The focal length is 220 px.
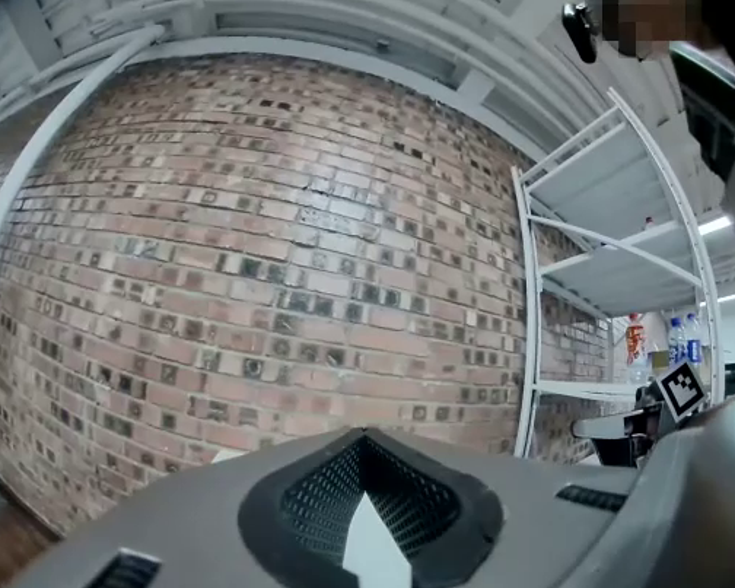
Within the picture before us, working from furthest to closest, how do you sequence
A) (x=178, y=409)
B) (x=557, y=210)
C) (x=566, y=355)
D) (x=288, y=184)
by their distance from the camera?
(x=557, y=210), (x=566, y=355), (x=288, y=184), (x=178, y=409)

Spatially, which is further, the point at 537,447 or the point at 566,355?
the point at 566,355

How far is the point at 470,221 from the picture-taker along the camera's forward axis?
782 mm

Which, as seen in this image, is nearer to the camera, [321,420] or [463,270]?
[321,420]

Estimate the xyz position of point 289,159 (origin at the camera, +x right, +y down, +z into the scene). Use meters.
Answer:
(-0.247, -0.434, 0.635)

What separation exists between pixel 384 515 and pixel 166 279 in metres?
0.673

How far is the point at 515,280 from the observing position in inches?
30.87

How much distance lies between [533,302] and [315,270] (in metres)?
0.768

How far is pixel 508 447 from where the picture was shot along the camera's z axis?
61.4 cm

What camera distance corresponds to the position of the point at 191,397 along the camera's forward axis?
41.5 cm

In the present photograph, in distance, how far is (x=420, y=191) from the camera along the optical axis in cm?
74.5

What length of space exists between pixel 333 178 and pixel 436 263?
42.5 cm

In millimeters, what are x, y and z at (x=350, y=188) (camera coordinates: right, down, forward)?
(-52, -333, 667)

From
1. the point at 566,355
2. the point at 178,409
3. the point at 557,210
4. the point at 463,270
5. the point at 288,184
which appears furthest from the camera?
the point at 557,210

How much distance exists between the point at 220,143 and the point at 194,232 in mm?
345

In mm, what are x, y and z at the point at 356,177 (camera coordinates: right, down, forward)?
(-35, -384, 684)

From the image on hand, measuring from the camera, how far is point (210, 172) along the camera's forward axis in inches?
21.82

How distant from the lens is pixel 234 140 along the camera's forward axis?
600 mm

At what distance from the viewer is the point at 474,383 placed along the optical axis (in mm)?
630

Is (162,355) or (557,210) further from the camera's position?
(557,210)

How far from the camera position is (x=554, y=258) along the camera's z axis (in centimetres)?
92.0

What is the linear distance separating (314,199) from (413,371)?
57.6cm

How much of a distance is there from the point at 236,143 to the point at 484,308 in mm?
1005
